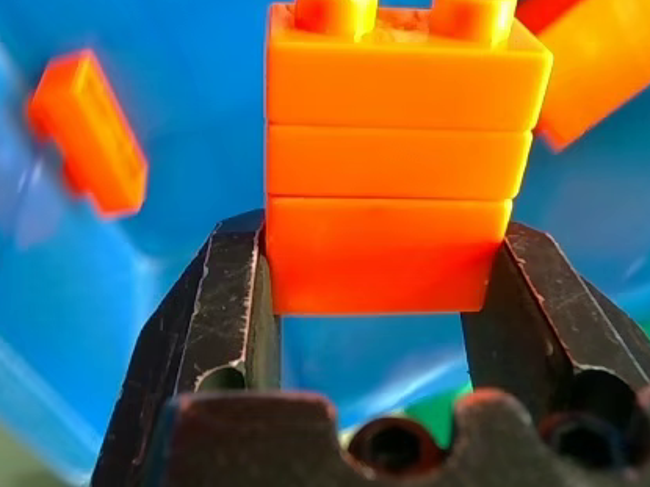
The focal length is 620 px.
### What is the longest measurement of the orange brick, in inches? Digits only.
1.3

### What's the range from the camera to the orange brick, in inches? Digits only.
3.1

